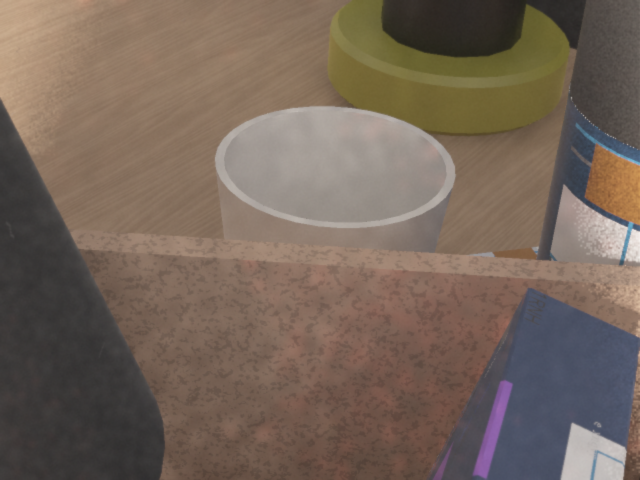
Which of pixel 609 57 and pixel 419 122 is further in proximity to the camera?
pixel 419 122

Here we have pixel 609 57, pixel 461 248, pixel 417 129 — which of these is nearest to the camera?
pixel 609 57

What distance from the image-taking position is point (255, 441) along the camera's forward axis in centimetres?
36.2

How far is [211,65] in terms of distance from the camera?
2.291ft

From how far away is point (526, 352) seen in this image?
0.886 ft

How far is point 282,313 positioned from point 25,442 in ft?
0.39

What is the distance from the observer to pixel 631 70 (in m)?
0.32

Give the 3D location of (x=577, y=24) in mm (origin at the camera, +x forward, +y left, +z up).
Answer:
(808, -175, 146)

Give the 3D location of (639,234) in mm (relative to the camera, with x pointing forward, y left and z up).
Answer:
(338, -91, 2)

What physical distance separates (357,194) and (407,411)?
0.11 metres

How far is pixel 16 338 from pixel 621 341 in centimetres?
14.5

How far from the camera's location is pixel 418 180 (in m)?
0.42

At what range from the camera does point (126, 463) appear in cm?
25.6

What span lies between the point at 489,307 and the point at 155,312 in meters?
0.09

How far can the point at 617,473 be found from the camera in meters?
0.25

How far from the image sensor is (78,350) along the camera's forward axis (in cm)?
23.7

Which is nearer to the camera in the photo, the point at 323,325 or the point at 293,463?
the point at 323,325

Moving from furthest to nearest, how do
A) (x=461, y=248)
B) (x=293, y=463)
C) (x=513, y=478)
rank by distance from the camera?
(x=461, y=248)
(x=293, y=463)
(x=513, y=478)

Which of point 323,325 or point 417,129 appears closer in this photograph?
point 323,325

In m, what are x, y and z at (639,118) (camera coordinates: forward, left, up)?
(0.323, -0.087, 0.033)

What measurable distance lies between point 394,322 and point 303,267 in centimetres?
3.1

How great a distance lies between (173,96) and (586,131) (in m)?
0.36

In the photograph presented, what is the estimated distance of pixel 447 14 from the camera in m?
0.63
